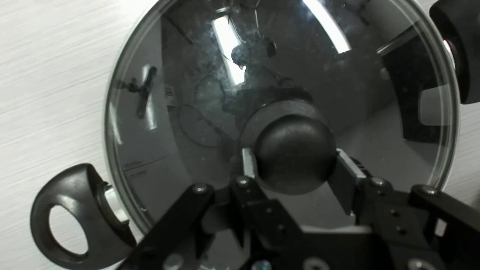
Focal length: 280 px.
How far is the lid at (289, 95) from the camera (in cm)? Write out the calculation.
Physical size ≈ 24.6 cm
Edge pixels: (106, 123), (453, 71)
Apparent size = √((453 - 106)² + (123 - 71)²) = 351 px
Depth = focal length × physical size / apparent size = 280 × 24.6 / 351 = 19.6 cm
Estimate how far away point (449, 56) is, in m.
0.179
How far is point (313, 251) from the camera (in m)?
0.078
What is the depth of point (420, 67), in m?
0.186
